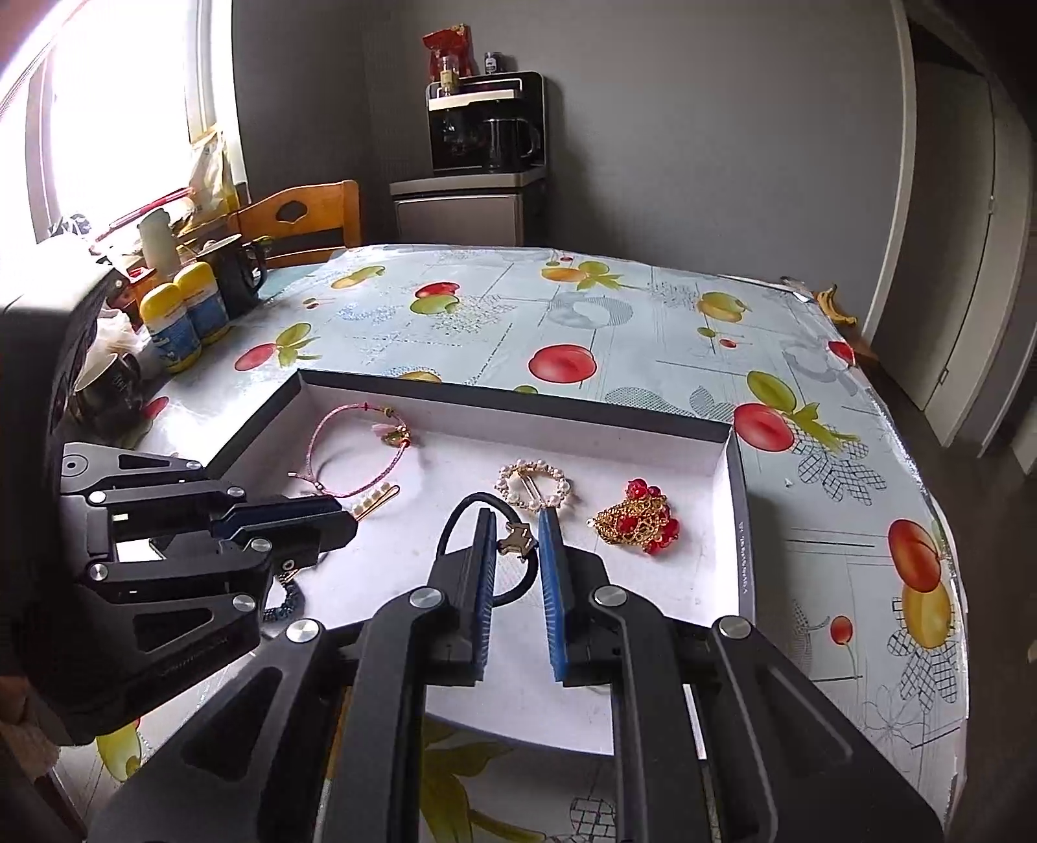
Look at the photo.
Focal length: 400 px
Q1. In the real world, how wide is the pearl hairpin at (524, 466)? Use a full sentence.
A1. The pearl hairpin at (524, 466) is approximately 4.0 cm in width.

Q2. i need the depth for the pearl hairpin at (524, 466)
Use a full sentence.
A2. The distance from the camera to the pearl hairpin at (524, 466) is 22.4 cm.

